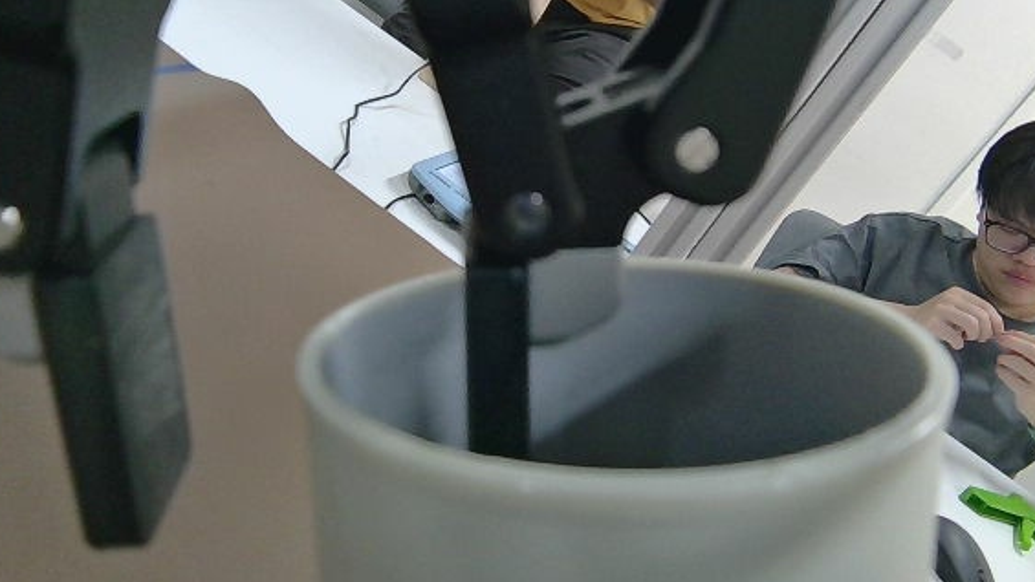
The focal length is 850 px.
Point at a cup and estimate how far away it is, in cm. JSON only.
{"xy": [726, 478], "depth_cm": 8.8}
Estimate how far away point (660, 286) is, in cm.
15.8
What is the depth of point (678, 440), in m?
0.160
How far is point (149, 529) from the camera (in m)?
0.117
